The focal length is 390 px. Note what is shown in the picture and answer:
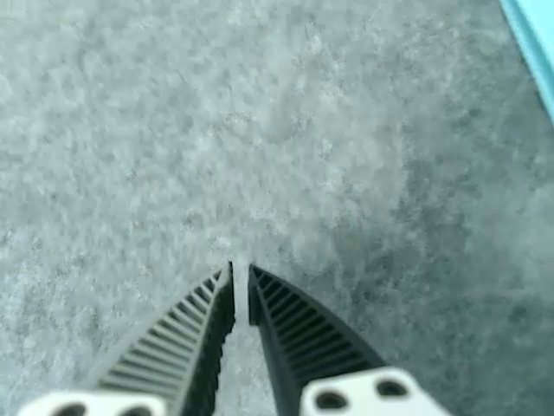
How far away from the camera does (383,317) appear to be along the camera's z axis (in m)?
0.143

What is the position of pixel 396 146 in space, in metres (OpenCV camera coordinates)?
(0.049, -0.025, 0.159)

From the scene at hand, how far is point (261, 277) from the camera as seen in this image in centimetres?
12.2

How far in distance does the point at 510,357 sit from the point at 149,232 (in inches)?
5.87

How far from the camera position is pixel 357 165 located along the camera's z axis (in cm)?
16.1

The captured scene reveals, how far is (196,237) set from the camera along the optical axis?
17.2 centimetres

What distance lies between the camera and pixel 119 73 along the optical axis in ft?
0.688

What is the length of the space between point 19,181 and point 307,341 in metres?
0.189

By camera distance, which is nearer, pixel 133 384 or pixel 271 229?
pixel 133 384

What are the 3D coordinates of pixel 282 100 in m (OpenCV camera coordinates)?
(0.003, -0.049, 0.178)

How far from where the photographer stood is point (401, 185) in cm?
15.4

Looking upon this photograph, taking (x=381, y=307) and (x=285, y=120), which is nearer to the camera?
(x=381, y=307)

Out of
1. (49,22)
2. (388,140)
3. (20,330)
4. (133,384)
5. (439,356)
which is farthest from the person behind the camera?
(49,22)

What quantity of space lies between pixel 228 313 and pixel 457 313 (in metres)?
0.080

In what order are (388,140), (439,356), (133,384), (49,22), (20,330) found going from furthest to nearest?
(49,22) → (20,330) → (388,140) → (439,356) → (133,384)

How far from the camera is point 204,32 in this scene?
0.202m

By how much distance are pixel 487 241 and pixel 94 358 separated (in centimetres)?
16.6

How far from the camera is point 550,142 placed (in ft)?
0.473

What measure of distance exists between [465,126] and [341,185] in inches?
2.08

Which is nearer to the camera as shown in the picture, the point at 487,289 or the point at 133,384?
the point at 133,384

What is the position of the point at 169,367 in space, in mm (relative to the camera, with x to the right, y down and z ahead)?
(-23, 34, 84)

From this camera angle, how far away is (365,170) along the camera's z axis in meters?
0.160

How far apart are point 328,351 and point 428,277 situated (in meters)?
0.069
